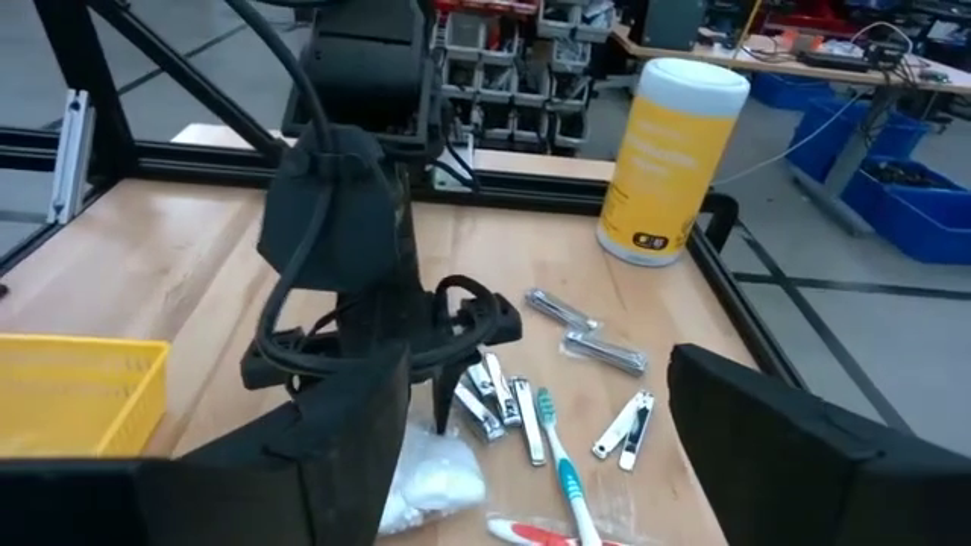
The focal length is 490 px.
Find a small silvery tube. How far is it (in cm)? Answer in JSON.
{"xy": [581, 343], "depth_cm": 46.4}
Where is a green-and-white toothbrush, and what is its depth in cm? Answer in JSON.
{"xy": [568, 475], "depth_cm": 34.3}
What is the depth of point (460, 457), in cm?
33.6
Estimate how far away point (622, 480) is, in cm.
36.0
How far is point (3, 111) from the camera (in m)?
2.338
